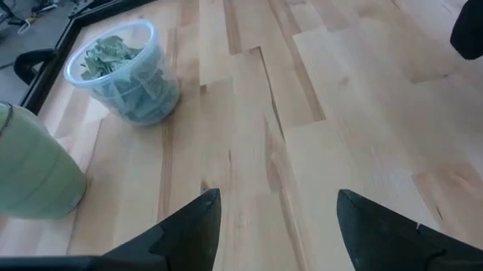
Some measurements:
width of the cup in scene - 0.111 meters.
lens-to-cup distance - 0.251 meters.
